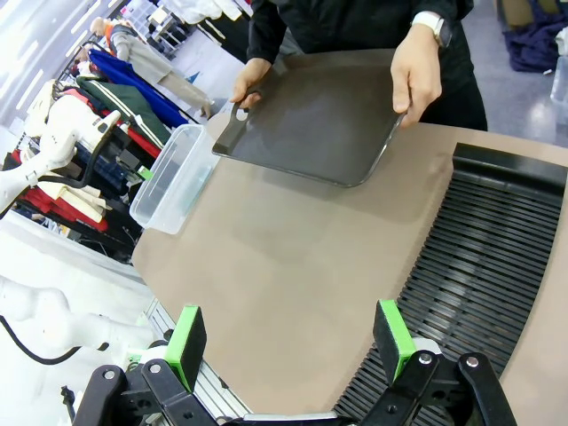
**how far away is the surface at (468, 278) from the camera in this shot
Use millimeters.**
From the viewpoint of this photo, the surface at (468, 278) is 364 mm away.

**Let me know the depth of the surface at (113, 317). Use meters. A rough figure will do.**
The surface at (113, 317) appears at a camera distance of 1.94 m.

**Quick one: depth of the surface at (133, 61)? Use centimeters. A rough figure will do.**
From the lens, the surface at (133, 61) is about 206 cm away.

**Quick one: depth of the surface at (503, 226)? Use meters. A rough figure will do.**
From where the picture was taken, the surface at (503, 226) is about 0.36 m away.

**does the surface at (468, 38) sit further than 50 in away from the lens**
Yes

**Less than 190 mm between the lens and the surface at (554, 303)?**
No

